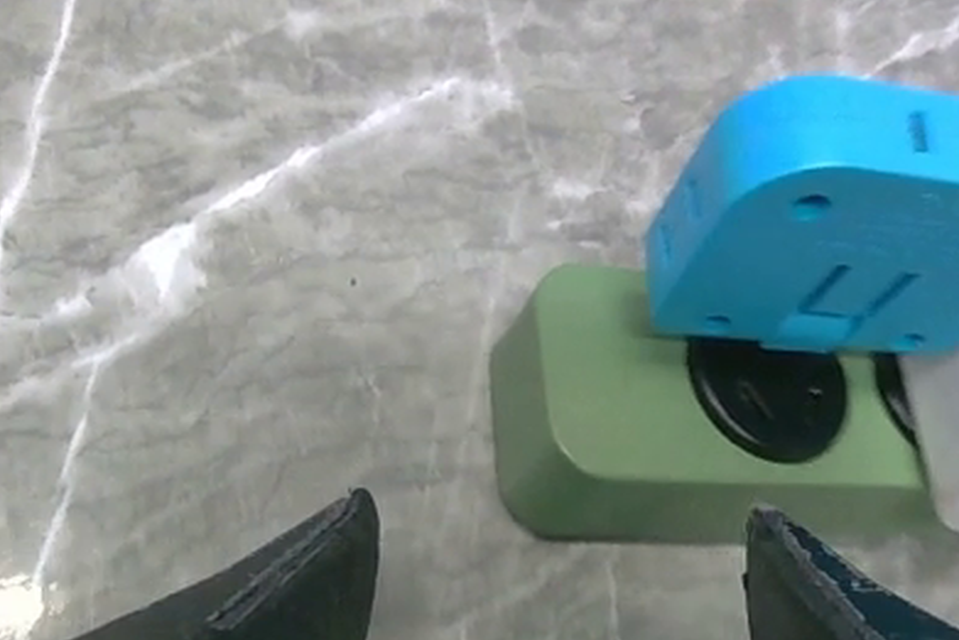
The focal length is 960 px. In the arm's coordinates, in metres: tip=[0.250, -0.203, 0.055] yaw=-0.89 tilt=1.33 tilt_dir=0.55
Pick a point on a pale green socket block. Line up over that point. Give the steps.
Pale green socket block: at (609, 447)
Going straight down, the gripper lands at: (462, 583)
Gap right in the image ≈ 0.012 m
Gap up in the image ≈ 0.018 m
Image right, in the arm's axes = (cos(yaw), sin(yaw)) = (cos(-0.89), sin(-0.89)) = (0.629, -0.777)
Image up, in the arm's axes = (-sin(yaw), cos(yaw)) = (0.777, 0.629)
Move = gap right × image right + gap up × image up = 0.012 × (0.629, -0.777) + 0.018 × (0.777, 0.629) = (0.022, 0.002) m
New position = tip + move = (0.250, -0.203) + (0.022, 0.002) = (0.272, -0.201) m
Distance to move = √(0.022² + 0.002²) = 0.022 m
Lined up before the move (within 0.02 m)? 0.022 ≥ 0.02, so no
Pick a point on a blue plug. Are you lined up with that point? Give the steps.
Blue plug: at (859, 214)
Going straight down, the gripper lands at: (462, 583)
Gap right in the image ≈ 0.026 m
Gap up in the image ≈ 0.040 m
Image right, in the arm's axes = (cos(yaw), sin(yaw)) = (cos(-0.89), sin(-0.89)) = (0.629, -0.777)
Image up, in the arm's axes = (-sin(yaw), cos(yaw)) = (0.777, 0.629)
Move = gap right × image right + gap up × image up = 0.026 × (0.629, -0.777) + 0.040 × (0.777, 0.629) = (0.047, 0.005) m
New position = tip + move = (0.250, -0.203) + (0.047, 0.005) = (0.297, -0.198) m
Distance to move = √(0.047² + 0.005²) = 0.047 m
Lined up (within 0.02 m)? 0.047 ≥ 0.02, so no
